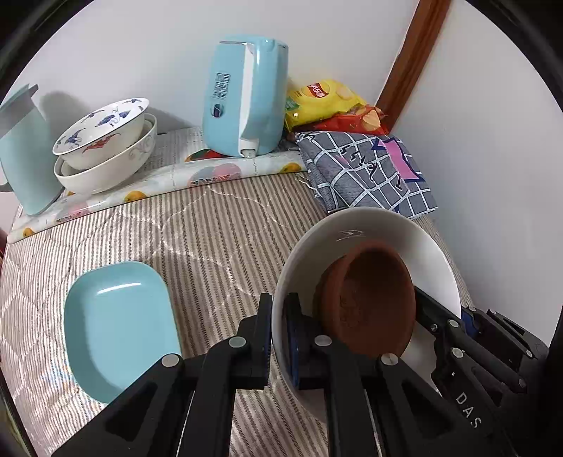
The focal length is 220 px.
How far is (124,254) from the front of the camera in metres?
0.228

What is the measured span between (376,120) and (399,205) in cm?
17.6

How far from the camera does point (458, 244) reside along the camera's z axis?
423 millimetres

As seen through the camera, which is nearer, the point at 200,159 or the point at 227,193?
the point at 227,193

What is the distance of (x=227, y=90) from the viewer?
248mm

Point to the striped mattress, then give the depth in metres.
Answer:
(218, 239), 0.268 metres

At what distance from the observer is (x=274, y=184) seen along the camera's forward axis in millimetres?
334

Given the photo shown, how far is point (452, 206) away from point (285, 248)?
1.554 feet

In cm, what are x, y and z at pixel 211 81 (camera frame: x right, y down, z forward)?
(-10.3, -25.3, 25.3)

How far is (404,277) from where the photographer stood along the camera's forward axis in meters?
0.120

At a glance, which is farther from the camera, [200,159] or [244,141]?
[200,159]

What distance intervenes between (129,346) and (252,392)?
0.140 metres

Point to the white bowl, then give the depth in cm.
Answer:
(355, 229), 12.2 cm

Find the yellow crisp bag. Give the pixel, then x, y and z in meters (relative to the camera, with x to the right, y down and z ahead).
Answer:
(318, 100), at (0.081, -0.286, 0.356)

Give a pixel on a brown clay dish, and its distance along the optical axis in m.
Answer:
[366, 299], 0.129 m

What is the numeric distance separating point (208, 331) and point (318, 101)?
43.2 centimetres

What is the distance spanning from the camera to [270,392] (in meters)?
0.188

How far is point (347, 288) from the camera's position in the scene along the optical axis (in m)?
0.128

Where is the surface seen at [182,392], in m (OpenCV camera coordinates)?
(-0.034, 0.052, 0.058)

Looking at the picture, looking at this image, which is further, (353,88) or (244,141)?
(353,88)

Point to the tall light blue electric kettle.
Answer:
(246, 95)

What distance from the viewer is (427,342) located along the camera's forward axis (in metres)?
0.113
